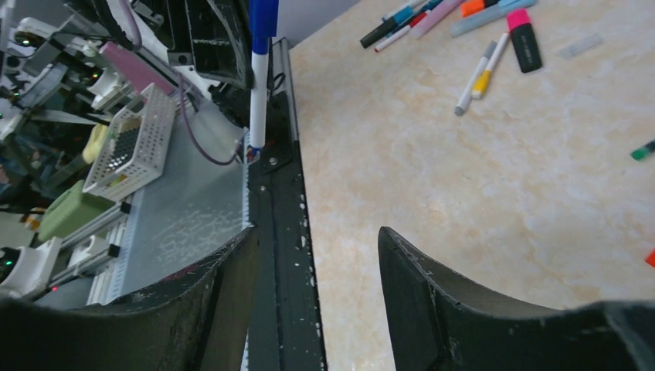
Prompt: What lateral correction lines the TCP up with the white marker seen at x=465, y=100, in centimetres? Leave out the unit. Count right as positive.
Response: 19.2

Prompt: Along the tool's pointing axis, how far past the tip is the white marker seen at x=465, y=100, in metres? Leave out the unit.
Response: 0.303

